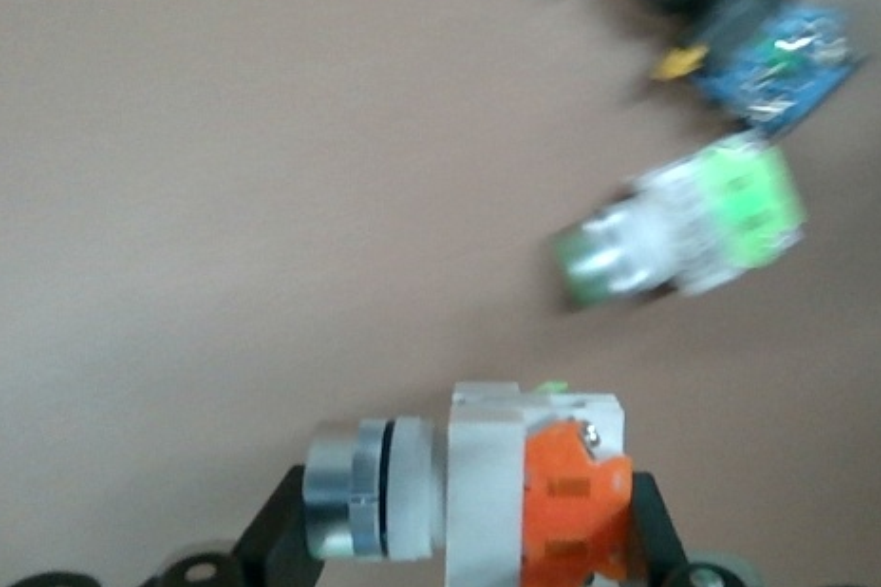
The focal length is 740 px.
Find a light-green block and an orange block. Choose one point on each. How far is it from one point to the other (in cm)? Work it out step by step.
Light-green block: at (693, 225), depth ≈ 20.6 cm
Orange block: at (572, 513), depth ≈ 13.4 cm
Difference in the image plane ≈ 6.8 cm
Depth difference = 20.6 − 13.4 = 7.2 cm
Straight-line distance = √(difference in the image plane² + depth difference²) = √(6.8² + 7.2²) = 9.9 cm
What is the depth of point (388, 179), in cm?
23.3
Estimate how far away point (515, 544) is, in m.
0.133
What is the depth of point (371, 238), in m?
0.235
